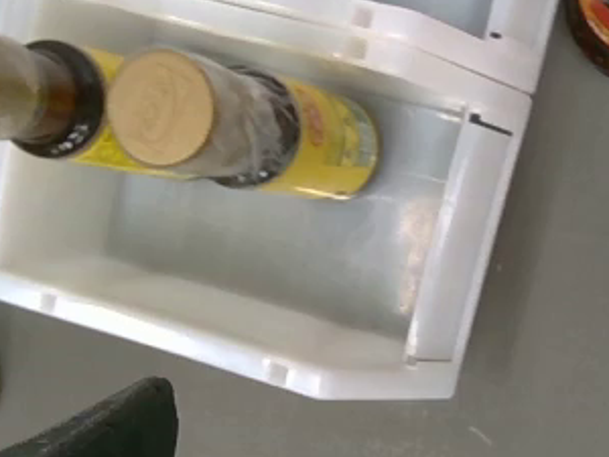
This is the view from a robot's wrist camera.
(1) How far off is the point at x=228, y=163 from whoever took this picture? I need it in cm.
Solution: Around 21.4 cm.
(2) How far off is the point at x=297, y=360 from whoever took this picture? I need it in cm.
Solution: Around 27.3 cm.
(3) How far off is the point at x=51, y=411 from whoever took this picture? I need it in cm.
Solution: Around 39.2 cm.
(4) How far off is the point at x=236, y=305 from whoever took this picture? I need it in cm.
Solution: Around 33.6 cm.
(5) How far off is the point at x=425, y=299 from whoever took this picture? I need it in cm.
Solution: Around 29.2 cm.
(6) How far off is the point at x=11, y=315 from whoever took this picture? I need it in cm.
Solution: Around 39.6 cm.
